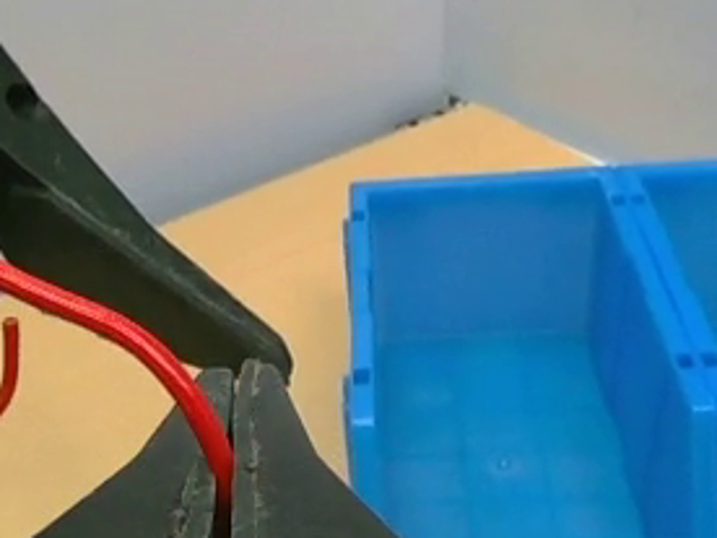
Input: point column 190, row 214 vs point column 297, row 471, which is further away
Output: point column 190, row 214
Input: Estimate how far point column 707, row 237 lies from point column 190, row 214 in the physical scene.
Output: 389 mm
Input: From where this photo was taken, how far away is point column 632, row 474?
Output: 536 mm
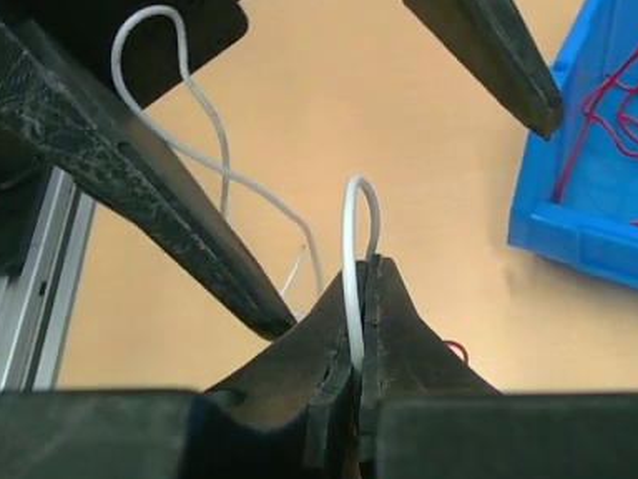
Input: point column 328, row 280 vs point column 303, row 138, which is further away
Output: point column 303, row 138
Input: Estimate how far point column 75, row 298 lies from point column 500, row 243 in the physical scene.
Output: 278 mm
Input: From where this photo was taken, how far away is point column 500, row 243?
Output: 418 mm
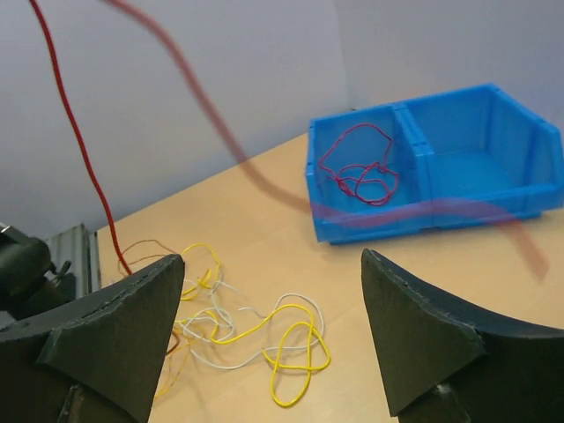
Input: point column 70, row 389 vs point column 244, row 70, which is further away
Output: point column 244, row 70
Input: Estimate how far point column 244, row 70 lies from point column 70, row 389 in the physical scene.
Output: 809 mm
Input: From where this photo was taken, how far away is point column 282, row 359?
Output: 373 mm
